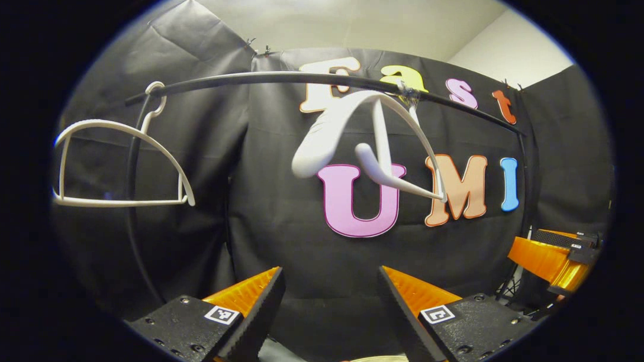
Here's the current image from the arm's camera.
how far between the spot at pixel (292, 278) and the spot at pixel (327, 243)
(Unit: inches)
7.9
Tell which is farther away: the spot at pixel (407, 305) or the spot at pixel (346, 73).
spot at pixel (346, 73)
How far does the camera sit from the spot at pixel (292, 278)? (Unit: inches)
23.0
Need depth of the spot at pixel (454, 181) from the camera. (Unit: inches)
22.3
